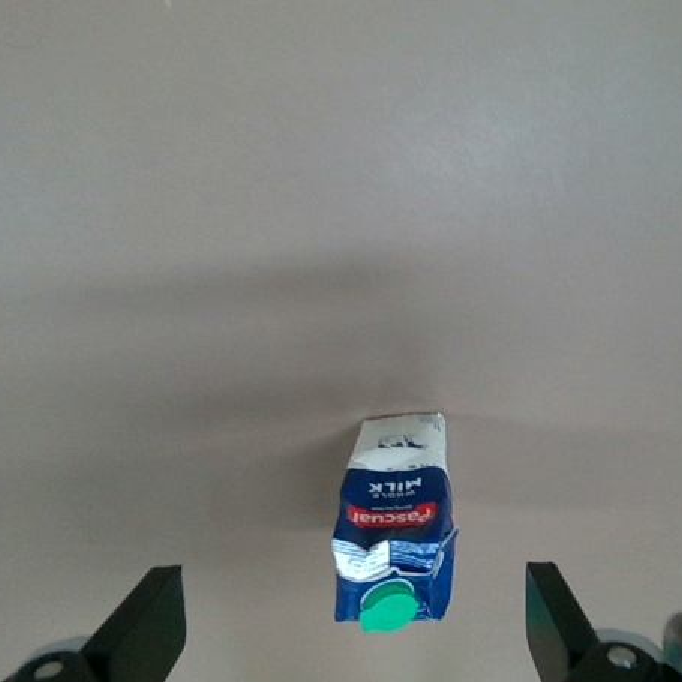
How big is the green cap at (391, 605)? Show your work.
True span ≈ 3.2 cm
Endpoints: (362, 607), (418, 604)
Span in pixels = √((418 - 362)² + (607 - 604)²) = 56 px
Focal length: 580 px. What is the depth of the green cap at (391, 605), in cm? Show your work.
Depth = focal length × true span / span in pixels = 580 × 3.2 / 56 = 33.1 cm
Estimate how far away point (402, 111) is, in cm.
45.0
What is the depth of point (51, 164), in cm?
46.4
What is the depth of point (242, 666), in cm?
59.5
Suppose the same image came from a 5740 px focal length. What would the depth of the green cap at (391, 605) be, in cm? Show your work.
Depth = focal length × true span / span in pixels = 5740 × 3.2 / 56 = 328.0 cm
